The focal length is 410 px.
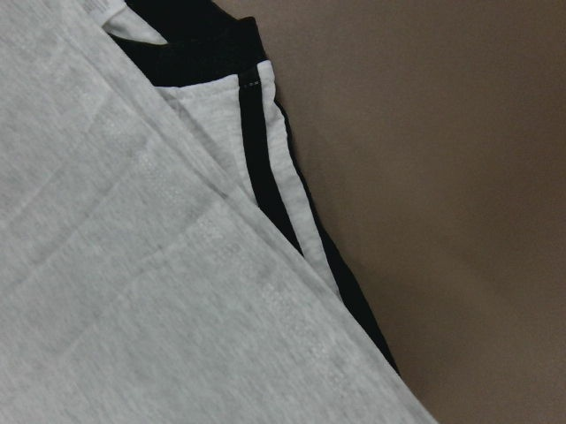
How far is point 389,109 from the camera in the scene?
0.191 m

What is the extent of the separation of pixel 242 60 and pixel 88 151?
90mm

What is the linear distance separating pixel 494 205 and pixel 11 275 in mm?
239

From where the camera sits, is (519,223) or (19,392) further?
(19,392)

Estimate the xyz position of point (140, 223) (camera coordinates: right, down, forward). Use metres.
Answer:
(-0.071, 0.006, 0.203)

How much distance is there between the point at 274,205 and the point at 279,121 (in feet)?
0.133

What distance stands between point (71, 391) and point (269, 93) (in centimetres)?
17.8

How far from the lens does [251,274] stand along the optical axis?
0.639 ft

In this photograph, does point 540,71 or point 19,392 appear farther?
point 19,392

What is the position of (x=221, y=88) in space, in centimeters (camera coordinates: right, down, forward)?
(-3.0, -5.9, 19.9)

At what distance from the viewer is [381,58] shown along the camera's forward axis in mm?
192

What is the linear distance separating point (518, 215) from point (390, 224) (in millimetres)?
57

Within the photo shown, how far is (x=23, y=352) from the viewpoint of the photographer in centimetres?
20.8

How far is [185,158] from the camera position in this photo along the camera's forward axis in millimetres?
201

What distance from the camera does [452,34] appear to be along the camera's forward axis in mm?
189

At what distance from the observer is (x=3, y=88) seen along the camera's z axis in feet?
0.693

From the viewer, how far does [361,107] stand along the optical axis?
0.193 meters

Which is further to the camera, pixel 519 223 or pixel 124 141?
pixel 124 141

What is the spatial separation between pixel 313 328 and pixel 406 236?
61 mm

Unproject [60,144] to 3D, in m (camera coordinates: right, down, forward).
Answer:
(-0.114, -0.034, 0.208)

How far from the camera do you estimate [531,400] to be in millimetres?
182
